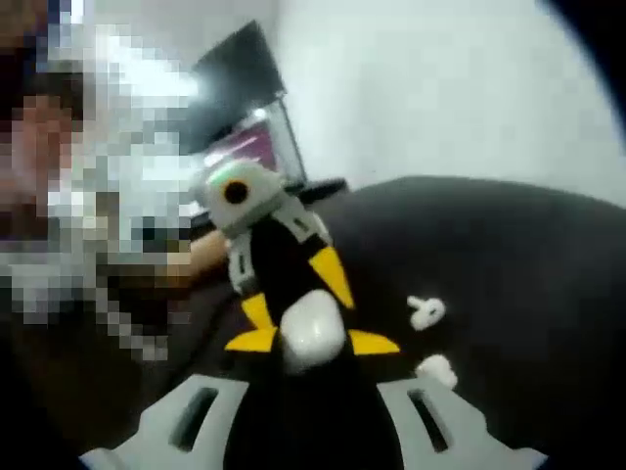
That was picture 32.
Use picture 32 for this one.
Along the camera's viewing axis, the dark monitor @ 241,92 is 0.579 metres out.
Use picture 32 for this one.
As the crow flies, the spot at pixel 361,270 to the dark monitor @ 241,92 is 0.737 metres.
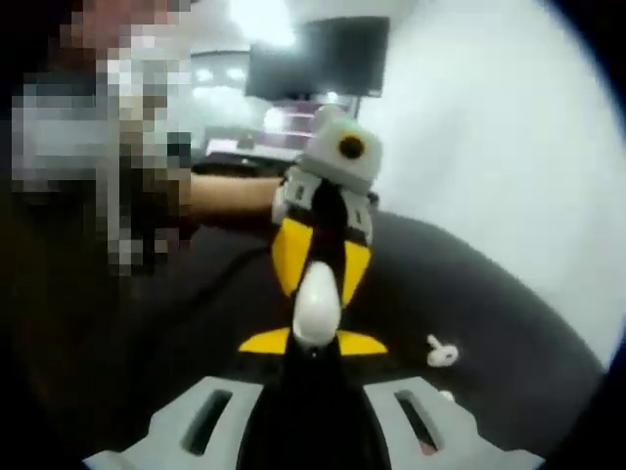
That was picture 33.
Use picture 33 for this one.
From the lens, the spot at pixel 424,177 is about 0.809 metres away.
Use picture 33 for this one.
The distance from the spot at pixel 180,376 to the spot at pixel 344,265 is 0.120 metres.
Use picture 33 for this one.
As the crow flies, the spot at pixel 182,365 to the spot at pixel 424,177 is 0.987 metres.
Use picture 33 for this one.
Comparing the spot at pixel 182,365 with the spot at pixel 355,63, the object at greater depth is the spot at pixel 355,63.
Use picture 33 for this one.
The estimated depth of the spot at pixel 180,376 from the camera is 0.072 metres.
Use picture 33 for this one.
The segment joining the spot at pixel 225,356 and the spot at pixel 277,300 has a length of 0.067 metres.
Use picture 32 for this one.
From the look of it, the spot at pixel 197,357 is 0.130 metres from the camera.
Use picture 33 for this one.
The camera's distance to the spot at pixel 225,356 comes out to 0.095 metres.
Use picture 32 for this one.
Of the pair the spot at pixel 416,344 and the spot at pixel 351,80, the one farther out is the spot at pixel 351,80.
